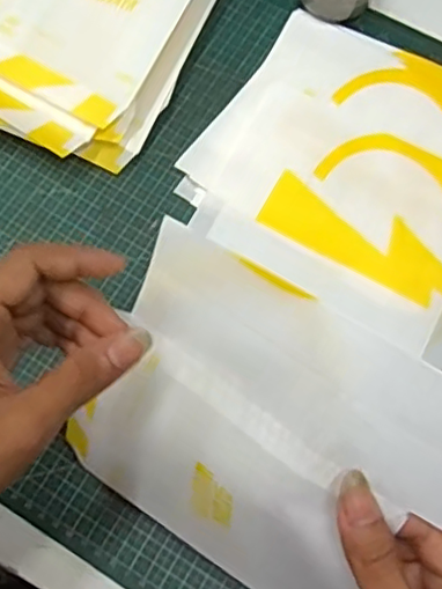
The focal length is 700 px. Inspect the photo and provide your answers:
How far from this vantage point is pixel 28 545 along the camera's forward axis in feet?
1.358

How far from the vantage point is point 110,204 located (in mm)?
481

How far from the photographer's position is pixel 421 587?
0.325 metres

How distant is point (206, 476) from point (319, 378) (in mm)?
82

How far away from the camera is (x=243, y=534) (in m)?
0.352

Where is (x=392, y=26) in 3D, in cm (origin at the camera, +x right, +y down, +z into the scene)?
(13.6, -21.4, 54.5)

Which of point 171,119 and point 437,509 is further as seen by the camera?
point 171,119

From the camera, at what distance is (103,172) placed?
48.7 cm

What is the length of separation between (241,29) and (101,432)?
33.2 centimetres

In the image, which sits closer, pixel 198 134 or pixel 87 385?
pixel 87 385

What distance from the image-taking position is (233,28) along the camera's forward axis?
536 millimetres

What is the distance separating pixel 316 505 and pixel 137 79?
298 mm

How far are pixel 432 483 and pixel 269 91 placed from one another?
0.318 metres

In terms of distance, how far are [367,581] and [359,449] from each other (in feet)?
0.172

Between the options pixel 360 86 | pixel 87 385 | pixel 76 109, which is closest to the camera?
pixel 87 385

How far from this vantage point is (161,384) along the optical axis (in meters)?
0.353

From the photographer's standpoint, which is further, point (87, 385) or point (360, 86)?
point (360, 86)

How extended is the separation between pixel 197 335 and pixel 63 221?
18.2 centimetres

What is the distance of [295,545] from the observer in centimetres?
33.5

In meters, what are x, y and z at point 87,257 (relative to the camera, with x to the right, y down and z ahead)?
(-0.062, -0.017, 0.318)

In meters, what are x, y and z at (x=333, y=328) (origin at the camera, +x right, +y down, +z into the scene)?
(0.048, 0.014, 0.302)

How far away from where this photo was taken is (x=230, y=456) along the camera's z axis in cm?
33.7

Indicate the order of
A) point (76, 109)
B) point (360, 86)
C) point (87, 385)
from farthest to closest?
point (360, 86), point (76, 109), point (87, 385)
